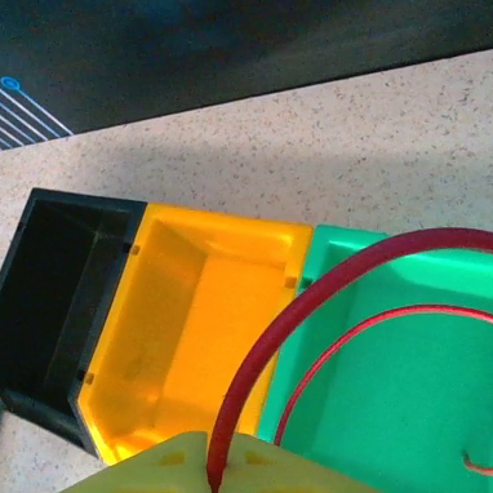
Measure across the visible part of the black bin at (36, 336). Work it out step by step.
Physical span: about 17.8 cm
Edges: (29, 419), (74, 194)
Span in pixels = sqrt((74 - 29)^2 + (419 - 194)^2) = 229 px
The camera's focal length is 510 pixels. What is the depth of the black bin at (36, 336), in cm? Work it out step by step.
Distance from the camera = focal length * physical span / span in pixels = 510 * 17.8 / 229 = 39.6 cm
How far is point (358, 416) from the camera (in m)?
0.314
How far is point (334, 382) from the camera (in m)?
0.326
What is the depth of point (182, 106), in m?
0.457
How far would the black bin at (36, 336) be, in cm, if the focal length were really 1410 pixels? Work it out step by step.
Distance from the camera = focal length * physical span / span in pixels = 1410 * 17.8 / 229 = 109.6 cm
